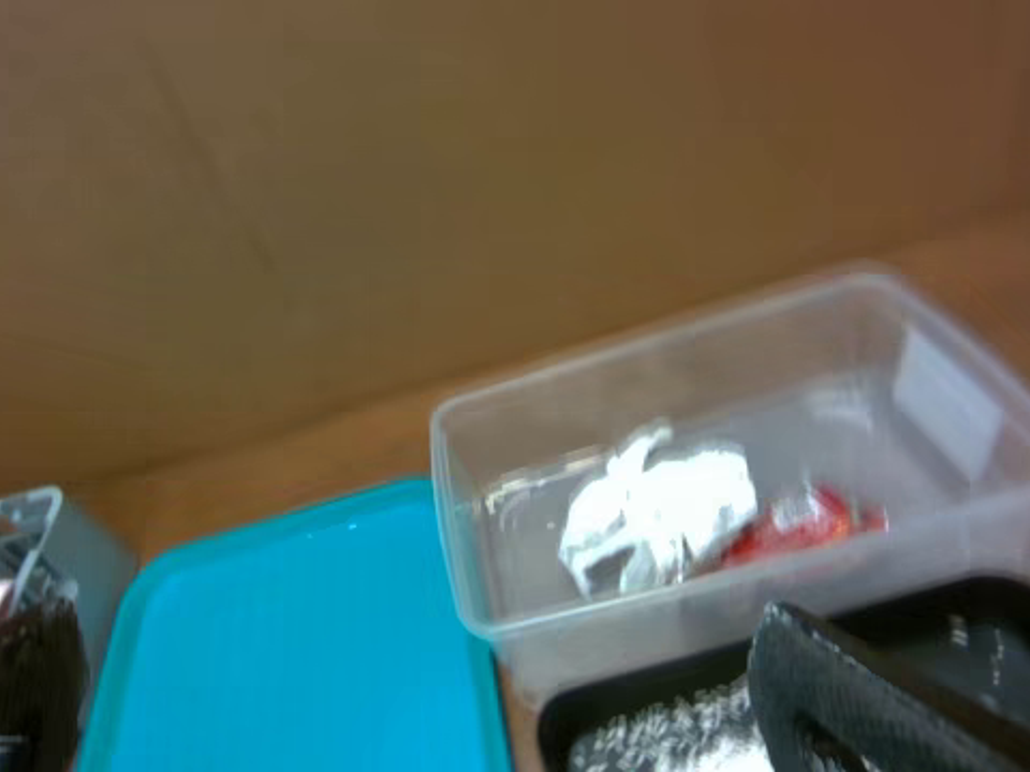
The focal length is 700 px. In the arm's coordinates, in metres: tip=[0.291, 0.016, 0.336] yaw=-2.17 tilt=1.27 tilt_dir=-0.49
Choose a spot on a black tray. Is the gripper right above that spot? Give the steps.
Black tray: pixel (1001, 607)
Spot straight below the gripper: below the image
Offset right in the image ≈ 0.209 m
Offset up in the image ≈ 0.141 m
Image right, in the arm's axes = (cos(yaw), sin(yaw)) = (cos(-2.17), sin(-2.17)) = (-0.564, -0.826)
Image up, in the arm's axes = (-sin(yaw), cos(yaw)) = (0.826, -0.564)
Move = offset right * image right + offset up * image up = 0.209 * (-0.564, -0.826) + 0.141 * (0.826, -0.564) = (-0.001, -0.252) m
Target = tip + move = (0.291, 0.016) + (-0.001, -0.252) = (0.290, -0.236) m
Distance to move = sqrt((-0.001)^2 + (-0.252)^2) = 0.252 m
Lined up (within 0.02 m)? 0.252 >= 0.02, so no
